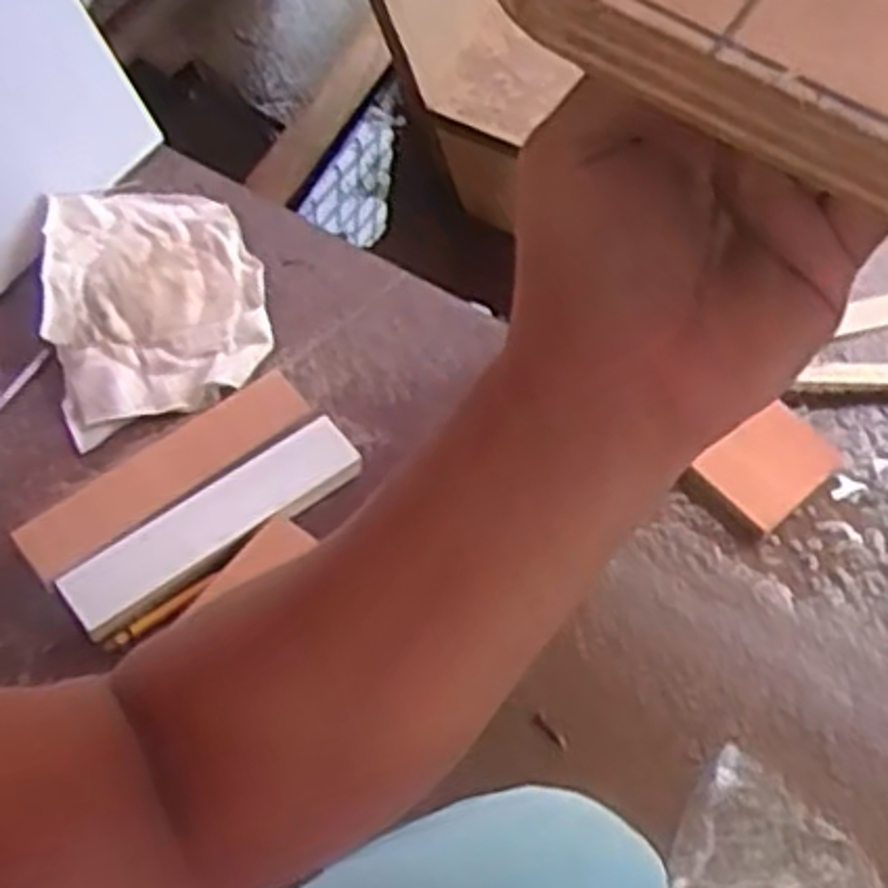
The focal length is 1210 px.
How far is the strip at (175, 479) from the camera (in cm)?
76.7
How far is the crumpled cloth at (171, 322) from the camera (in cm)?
84.3
